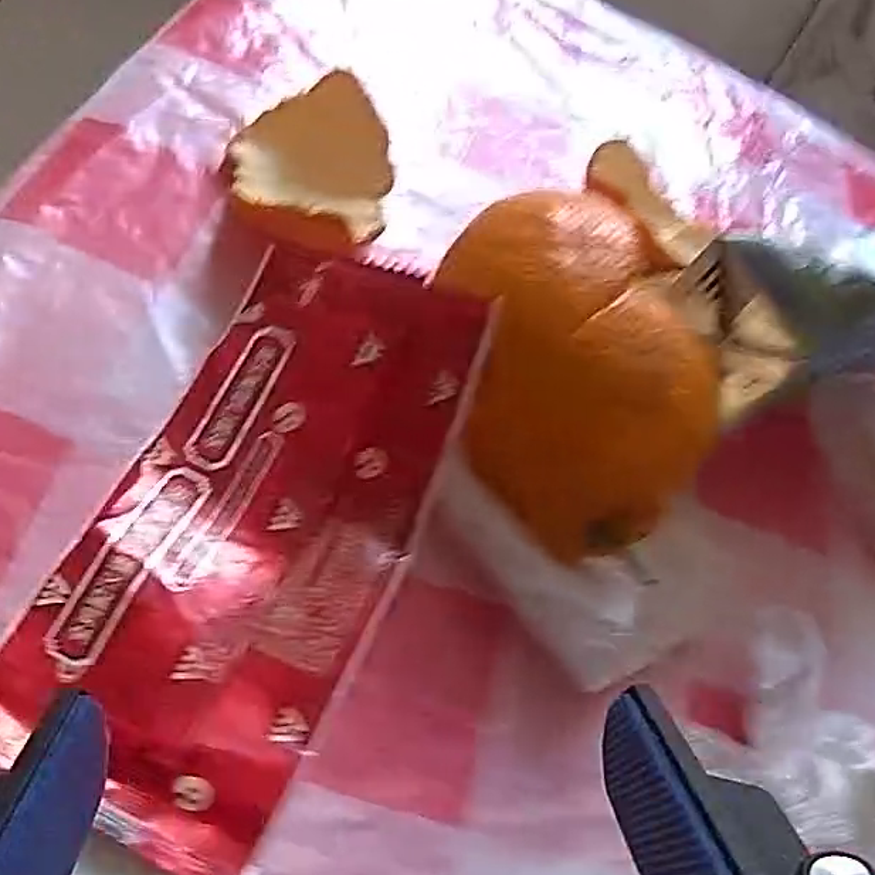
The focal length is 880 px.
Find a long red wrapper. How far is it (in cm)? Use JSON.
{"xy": [231, 580], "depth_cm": 18.5}
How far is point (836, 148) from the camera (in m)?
0.418
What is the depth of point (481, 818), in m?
0.174
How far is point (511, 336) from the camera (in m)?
0.194
